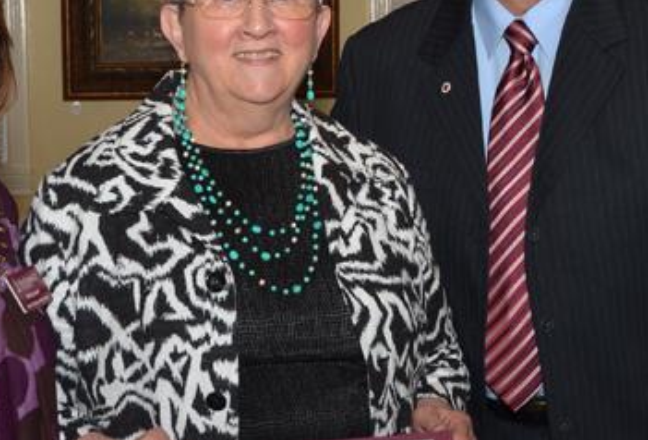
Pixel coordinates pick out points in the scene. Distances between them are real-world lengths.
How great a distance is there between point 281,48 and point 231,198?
0.73 ft

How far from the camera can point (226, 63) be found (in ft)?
6.69

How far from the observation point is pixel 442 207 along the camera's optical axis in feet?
7.66

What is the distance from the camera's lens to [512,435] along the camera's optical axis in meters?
2.33

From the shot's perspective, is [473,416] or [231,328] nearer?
[231,328]

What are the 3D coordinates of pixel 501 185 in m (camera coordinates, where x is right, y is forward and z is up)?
(0.28, 2.30, 0.05)

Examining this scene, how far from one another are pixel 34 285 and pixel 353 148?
1.75 ft

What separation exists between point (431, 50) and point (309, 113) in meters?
0.29

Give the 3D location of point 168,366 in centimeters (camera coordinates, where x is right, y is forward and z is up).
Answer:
(-20, 195, -19)

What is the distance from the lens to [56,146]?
628 cm

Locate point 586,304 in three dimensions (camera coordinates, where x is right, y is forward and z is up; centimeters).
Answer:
(41, 224, -13)

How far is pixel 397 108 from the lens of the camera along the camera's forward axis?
2.41 metres

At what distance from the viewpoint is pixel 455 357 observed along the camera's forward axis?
7.42ft

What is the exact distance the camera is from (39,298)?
77.0 inches

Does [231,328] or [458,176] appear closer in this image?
[231,328]

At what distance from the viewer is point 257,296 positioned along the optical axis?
2.00 meters

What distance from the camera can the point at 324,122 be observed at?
7.34 ft

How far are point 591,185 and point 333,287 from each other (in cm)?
47

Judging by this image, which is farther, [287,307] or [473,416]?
[473,416]

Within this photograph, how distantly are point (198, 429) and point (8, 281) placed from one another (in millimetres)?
316

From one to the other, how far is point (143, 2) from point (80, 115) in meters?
0.55
